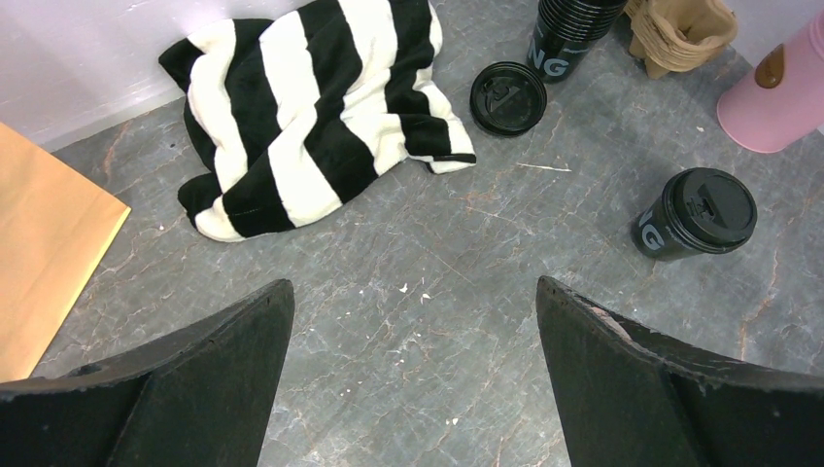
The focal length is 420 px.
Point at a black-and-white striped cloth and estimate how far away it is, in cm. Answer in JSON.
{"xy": [316, 102], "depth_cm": 45.0}
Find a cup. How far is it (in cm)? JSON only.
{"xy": [699, 221], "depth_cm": 39.2}
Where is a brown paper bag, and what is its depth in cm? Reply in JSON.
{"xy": [61, 216], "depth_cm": 38.3}
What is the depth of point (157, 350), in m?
0.085
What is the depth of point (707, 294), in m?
0.482
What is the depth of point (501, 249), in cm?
48.2
